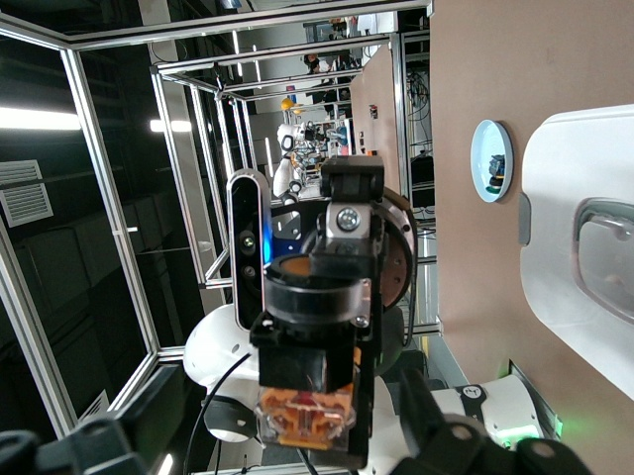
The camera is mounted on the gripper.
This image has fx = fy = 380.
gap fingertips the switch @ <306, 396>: 5 cm
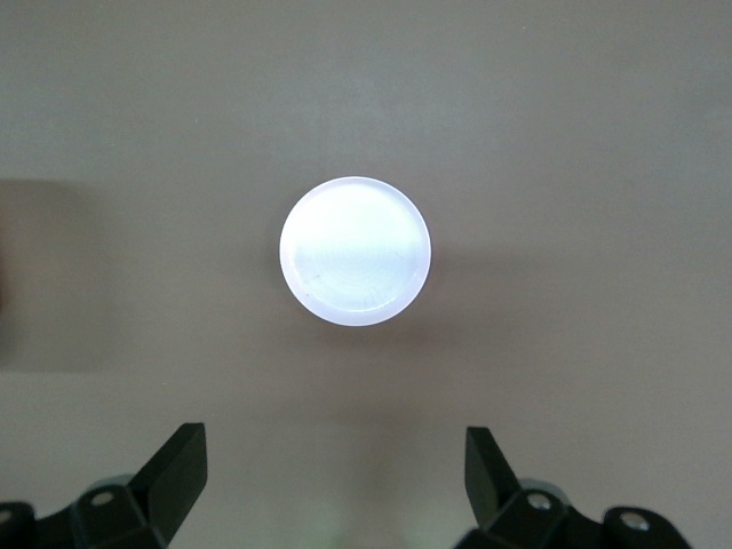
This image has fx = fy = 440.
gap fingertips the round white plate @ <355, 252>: 40 cm
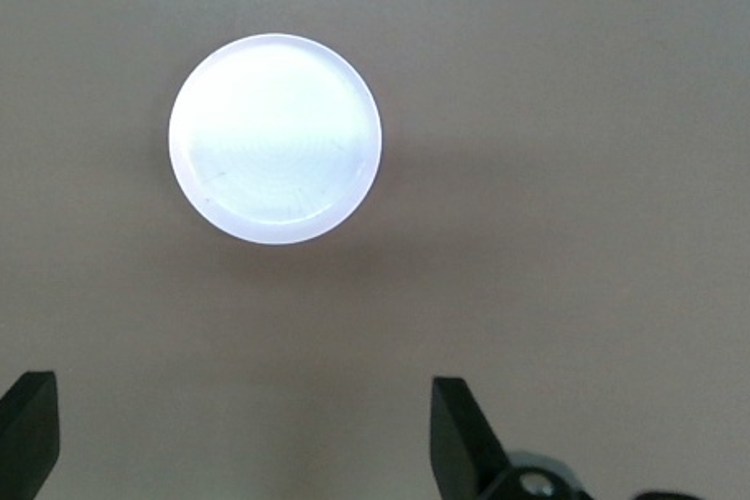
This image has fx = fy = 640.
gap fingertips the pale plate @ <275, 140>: 41 cm
